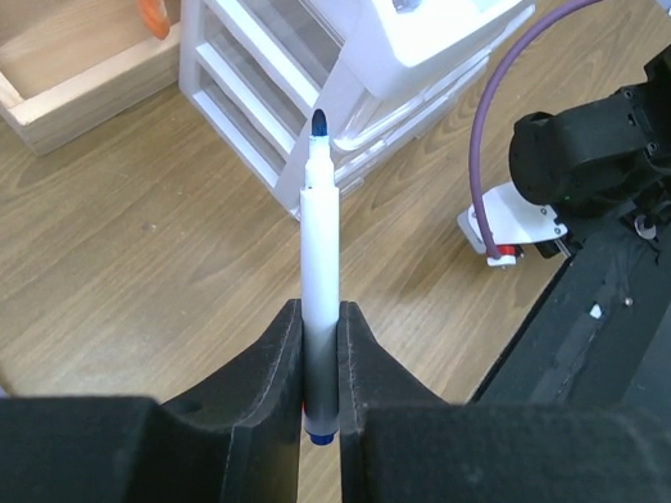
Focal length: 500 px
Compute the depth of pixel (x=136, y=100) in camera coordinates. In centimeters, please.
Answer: Close to 43.4 cm.
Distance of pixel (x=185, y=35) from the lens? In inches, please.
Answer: I'd say 15.1 in.
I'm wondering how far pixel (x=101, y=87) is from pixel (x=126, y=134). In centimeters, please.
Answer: Just about 5.1 cm.
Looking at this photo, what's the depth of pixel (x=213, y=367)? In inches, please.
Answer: 15.7 in.
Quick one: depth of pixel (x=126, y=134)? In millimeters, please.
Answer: It's 429 mm away.
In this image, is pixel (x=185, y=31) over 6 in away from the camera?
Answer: Yep.
